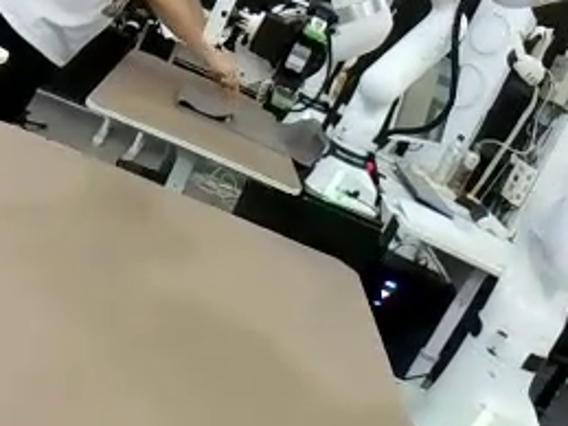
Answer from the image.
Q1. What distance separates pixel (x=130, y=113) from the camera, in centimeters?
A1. 201.3 cm.

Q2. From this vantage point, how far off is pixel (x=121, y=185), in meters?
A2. 1.074 m.

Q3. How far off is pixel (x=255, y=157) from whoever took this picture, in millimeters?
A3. 2165 mm.

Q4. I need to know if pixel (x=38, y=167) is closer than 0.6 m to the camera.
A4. No.

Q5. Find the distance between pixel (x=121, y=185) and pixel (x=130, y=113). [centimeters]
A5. 98.0 cm.

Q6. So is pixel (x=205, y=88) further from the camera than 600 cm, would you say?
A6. No.

